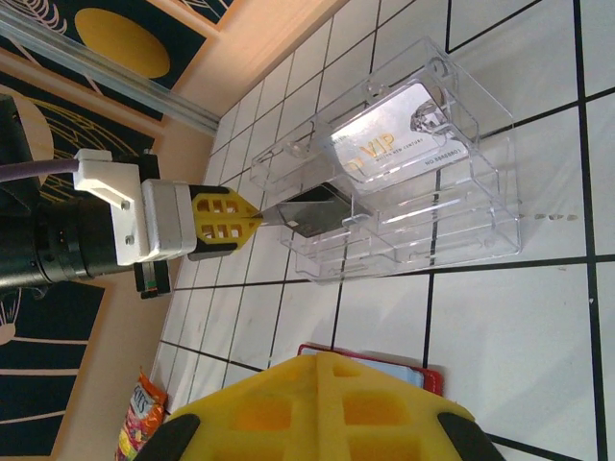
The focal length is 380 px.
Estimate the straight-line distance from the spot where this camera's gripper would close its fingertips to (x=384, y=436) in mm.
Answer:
37

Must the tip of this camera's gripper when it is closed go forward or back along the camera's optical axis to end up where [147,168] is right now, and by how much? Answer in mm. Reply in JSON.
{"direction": "forward", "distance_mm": 116}

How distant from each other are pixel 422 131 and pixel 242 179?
0.450m

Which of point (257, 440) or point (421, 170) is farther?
point (421, 170)

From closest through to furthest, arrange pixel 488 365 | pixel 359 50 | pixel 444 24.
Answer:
1. pixel 488 365
2. pixel 444 24
3. pixel 359 50

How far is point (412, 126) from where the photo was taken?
0.754 feet

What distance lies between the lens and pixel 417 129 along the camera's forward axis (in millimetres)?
230

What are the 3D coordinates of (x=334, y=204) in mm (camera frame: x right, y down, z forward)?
(22, -25, 307)

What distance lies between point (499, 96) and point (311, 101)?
0.951 feet

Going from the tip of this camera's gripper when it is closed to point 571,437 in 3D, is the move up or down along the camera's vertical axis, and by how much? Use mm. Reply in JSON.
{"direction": "down", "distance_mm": 65}

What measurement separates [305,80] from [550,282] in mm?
453

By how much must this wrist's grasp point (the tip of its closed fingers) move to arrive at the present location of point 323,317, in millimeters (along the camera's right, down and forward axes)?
(13, 45, 269)

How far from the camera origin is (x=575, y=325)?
7.73 inches

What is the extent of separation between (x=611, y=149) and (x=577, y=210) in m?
0.037

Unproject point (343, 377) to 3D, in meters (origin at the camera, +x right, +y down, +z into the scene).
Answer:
(0.007, 0.029, 0.076)

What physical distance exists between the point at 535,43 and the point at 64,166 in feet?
1.017

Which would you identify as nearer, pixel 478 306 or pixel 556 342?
pixel 556 342

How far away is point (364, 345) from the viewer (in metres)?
0.310

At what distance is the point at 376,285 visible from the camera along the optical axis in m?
0.319

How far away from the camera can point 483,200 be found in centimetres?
26.1

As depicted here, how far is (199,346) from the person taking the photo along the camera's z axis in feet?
1.880

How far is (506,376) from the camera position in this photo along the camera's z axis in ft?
0.707

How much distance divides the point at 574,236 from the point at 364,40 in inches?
13.79

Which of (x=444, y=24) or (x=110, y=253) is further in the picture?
(x=444, y=24)

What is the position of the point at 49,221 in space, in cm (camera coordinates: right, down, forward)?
(-17.1, -0.9, 25.0)

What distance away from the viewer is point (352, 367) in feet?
0.264

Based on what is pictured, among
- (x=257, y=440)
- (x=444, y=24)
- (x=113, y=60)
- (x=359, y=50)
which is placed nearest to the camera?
(x=257, y=440)
